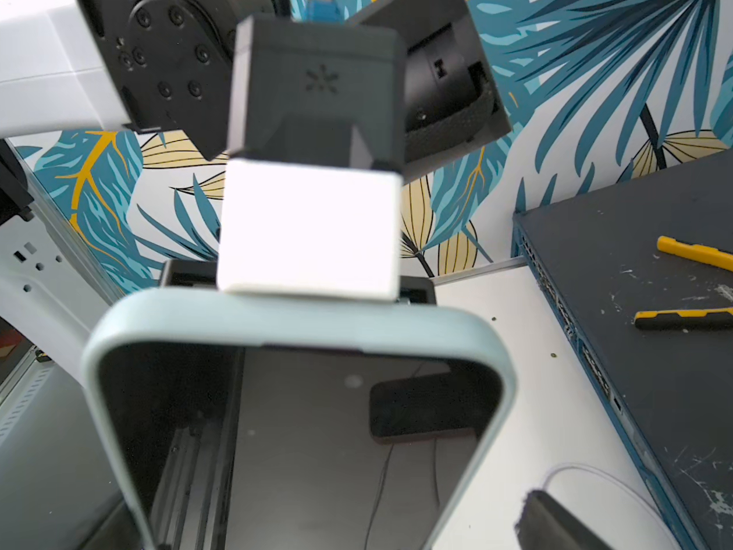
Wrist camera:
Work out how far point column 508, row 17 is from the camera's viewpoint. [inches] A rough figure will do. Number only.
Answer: 19
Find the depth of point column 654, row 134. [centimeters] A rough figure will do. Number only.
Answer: 59
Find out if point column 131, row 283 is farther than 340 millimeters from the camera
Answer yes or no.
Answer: yes
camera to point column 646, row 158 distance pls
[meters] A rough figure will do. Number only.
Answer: 0.61
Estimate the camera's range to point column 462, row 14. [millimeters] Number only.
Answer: 147
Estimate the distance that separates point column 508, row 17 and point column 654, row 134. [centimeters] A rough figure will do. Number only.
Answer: 27
